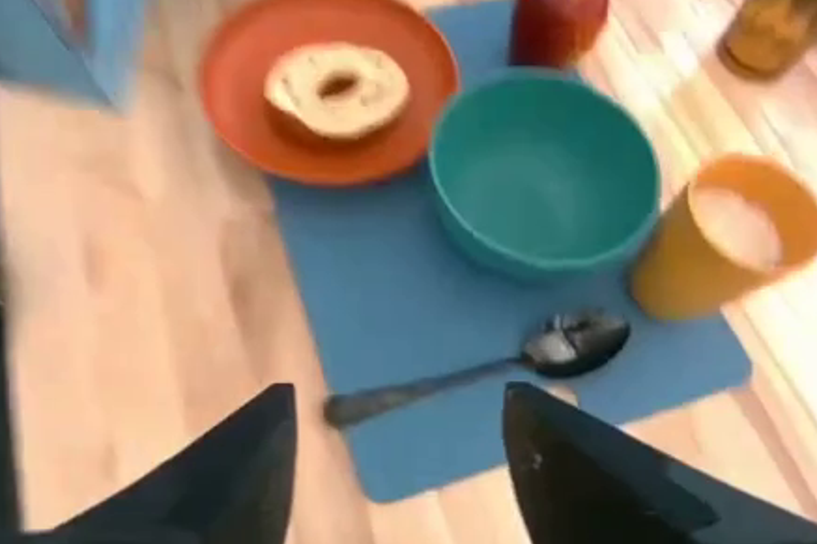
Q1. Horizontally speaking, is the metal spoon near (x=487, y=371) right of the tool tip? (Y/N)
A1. Y

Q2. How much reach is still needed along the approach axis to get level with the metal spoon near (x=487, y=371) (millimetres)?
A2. about 259 mm

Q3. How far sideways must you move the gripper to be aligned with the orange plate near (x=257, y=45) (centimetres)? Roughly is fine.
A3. 8 cm left

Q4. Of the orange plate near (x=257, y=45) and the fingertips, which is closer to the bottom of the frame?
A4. the fingertips

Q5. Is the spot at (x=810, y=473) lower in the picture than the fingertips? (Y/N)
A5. Y

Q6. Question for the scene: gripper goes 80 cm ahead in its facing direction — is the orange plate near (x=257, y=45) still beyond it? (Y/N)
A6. N

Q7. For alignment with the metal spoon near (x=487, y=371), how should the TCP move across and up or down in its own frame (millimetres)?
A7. 79 mm right, 125 mm down

